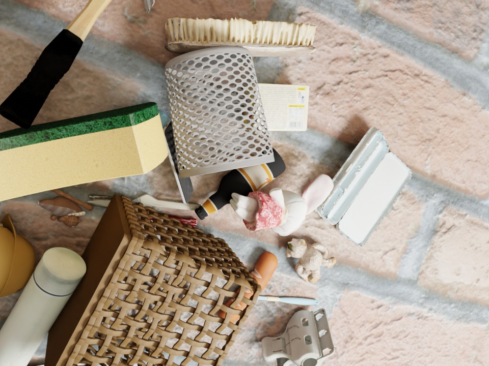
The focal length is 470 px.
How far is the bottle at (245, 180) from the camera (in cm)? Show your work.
Opposite edges: (195, 210), (285, 163)
Real span across the line of sight ≈ 18.5 cm
Span in pixels = √((285 − 195)² + (210 − 163)²) = 102 px
Depth = focal length × real span / span in pixels = 470 × 18.5 / 102 = 85.2 cm
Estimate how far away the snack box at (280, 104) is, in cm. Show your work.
Opposite edges: (259, 90), (309, 90)
Real span across the line of sight ≈ 9.1 cm
Span in pixels = 309 − 259 = 50 px
Depth = focal length × real span / span in pixels = 470 × 9.1 / 50 = 85.5 cm
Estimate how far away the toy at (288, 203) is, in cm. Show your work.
Opposite edges: (231, 206), (333, 184)
Real span across the line of sight ≈ 18.8 cm
Span in pixels = √((333 − 231)² + (206 − 184)²) = 104 px
Depth = focal length × real span / span in pixels = 470 × 18.8 / 104 = 85.0 cm
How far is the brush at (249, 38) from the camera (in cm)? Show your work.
Opposite edges: (165, 33), (314, 39)
Real span across the line of sight ≈ 25.2 cm
Span in pixels = √((314 − 165)² + (39 − 33)²) = 149 px
Depth = focal length × real span / span in pixels = 470 × 25.2 / 149 = 79.5 cm
